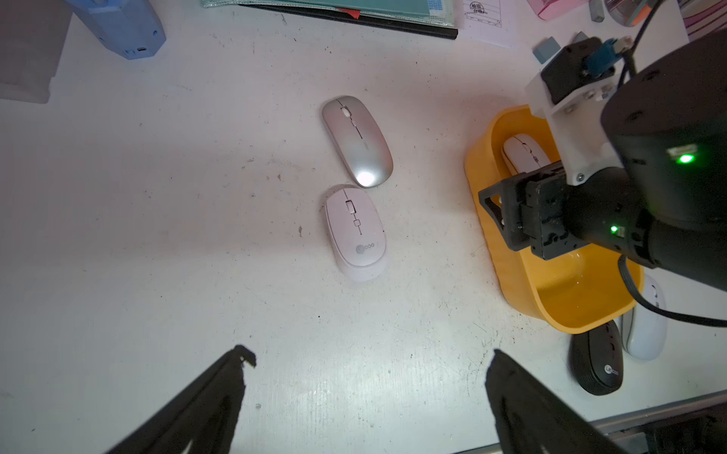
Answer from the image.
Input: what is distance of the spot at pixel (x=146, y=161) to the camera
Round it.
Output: I'd estimate 26 cm.
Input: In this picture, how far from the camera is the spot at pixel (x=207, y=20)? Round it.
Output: About 30 cm.
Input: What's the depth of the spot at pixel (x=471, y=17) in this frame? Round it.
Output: It's about 40 cm away.
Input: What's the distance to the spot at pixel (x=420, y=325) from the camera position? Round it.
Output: Approximately 30 cm.
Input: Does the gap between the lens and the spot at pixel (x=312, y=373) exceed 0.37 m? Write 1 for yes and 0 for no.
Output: 0
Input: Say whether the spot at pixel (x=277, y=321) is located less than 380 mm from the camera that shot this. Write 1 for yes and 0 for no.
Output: 1
